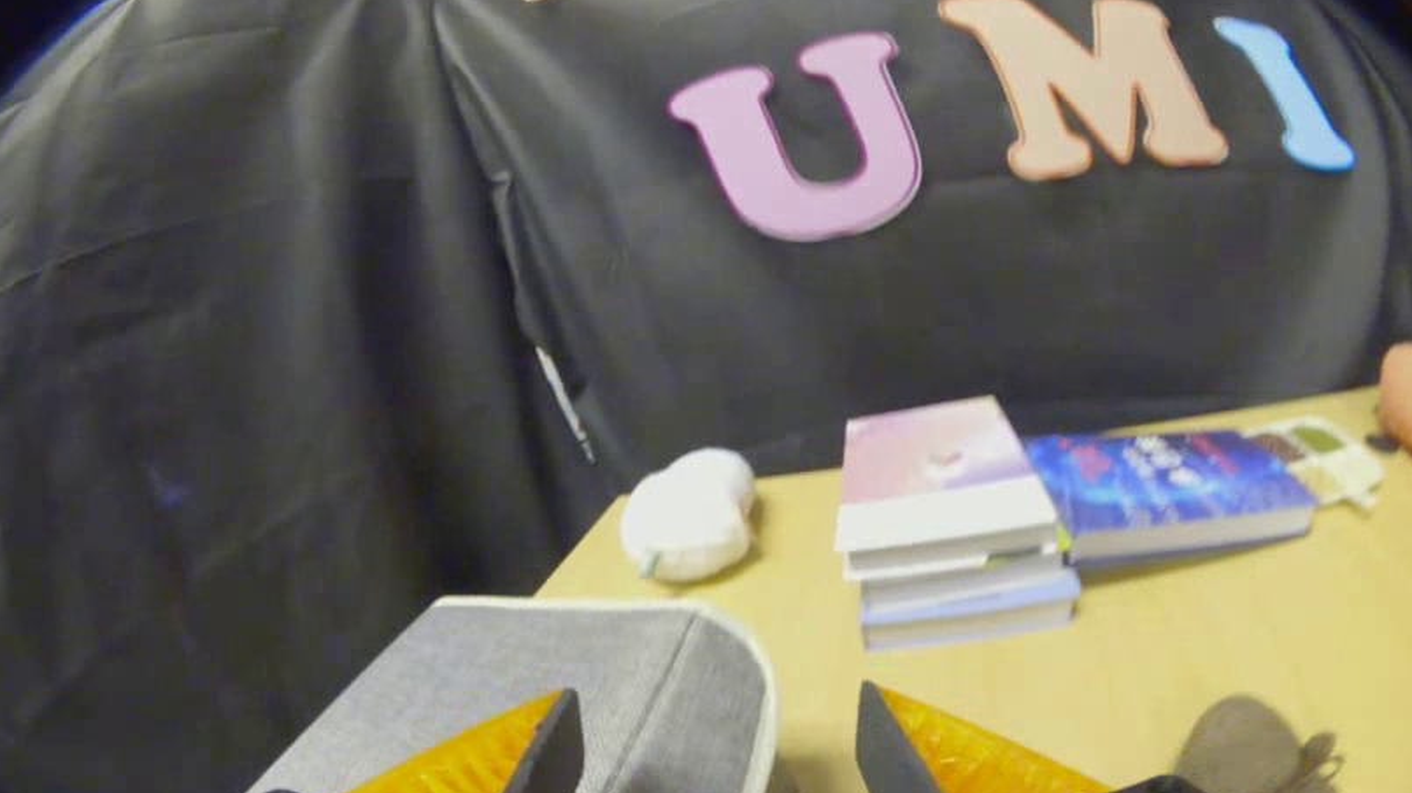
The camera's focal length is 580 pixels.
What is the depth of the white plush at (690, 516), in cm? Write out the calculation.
Real size ~ 12.4 cm
Edges: (623, 516), (749, 516)
Size in pixels = 749 - 623 = 126 px
Distance = focal length * real size / size in pixels = 580 * 12.4 / 126 = 57.1 cm
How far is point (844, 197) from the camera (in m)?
0.660
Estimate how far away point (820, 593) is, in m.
0.504
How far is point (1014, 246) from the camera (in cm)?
62.3
